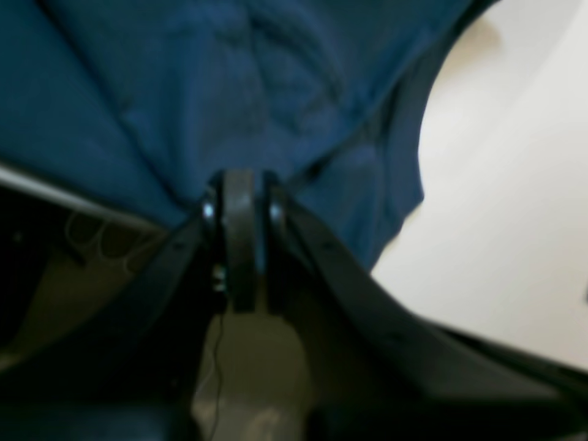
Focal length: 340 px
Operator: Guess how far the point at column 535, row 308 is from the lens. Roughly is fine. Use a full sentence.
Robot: The image puts the point at column 535, row 308 at a depth of 30 cm.
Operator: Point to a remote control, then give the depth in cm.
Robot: No remote control in view, so I can't say.
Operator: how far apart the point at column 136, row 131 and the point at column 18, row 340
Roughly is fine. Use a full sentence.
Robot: The straight-line distance between the point at column 136, row 131 and the point at column 18, row 340 is 90 cm.
